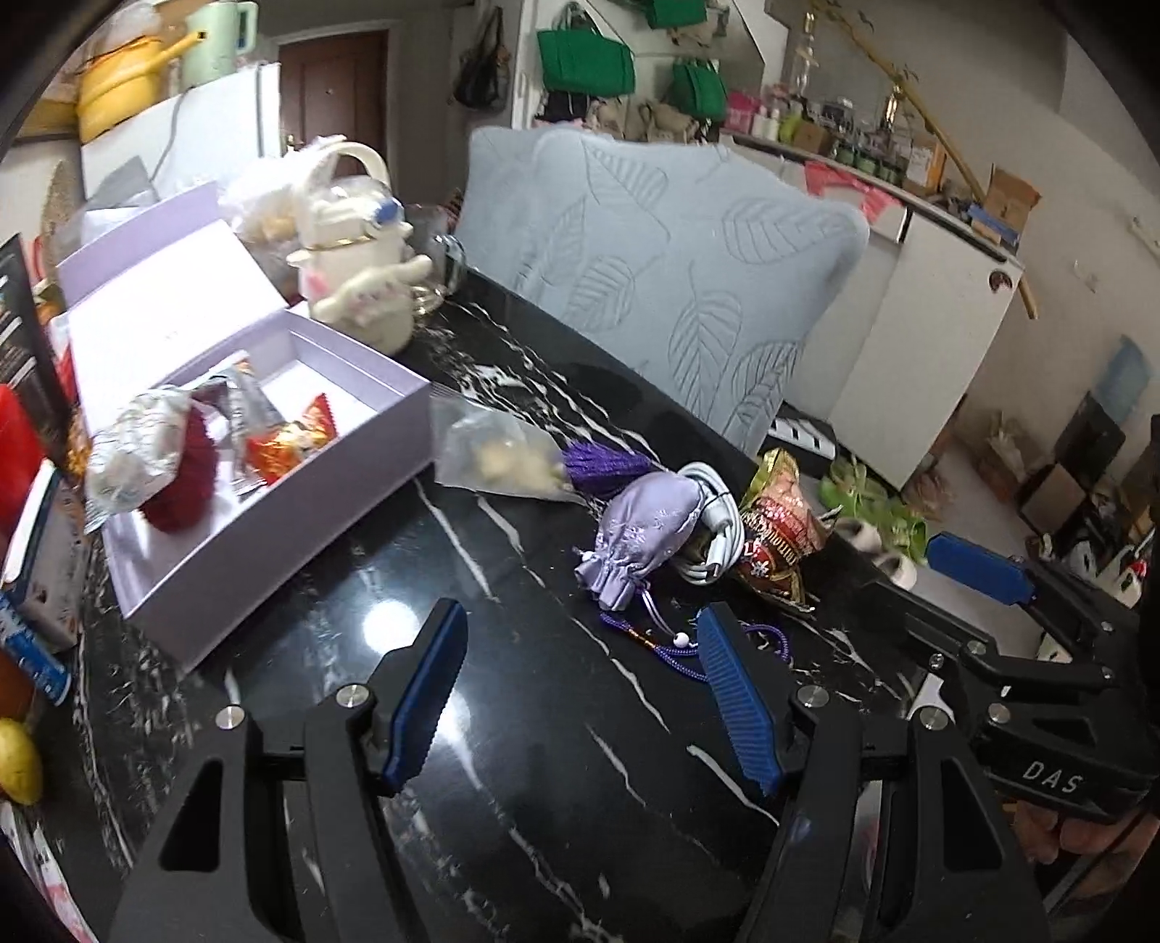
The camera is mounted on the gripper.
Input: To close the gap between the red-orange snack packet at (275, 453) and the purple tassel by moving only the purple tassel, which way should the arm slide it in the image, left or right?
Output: Left.
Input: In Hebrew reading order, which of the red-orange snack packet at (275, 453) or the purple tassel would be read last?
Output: The red-orange snack packet.
